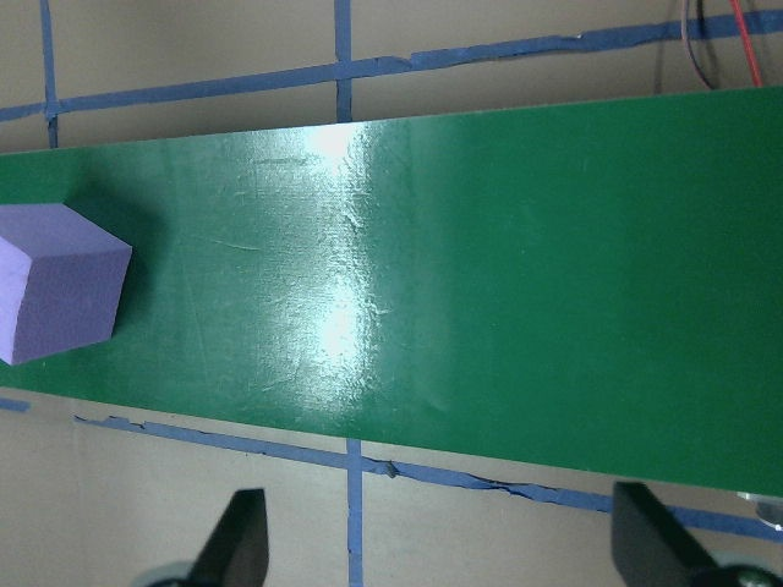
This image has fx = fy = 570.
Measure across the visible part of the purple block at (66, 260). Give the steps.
True span ≈ 8.1 cm
Endpoints: (66, 207), (66, 349)
Span in the image = 349 - 207 = 142 px
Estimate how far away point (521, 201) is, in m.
0.232
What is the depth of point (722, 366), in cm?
21.3
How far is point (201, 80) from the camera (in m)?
0.364
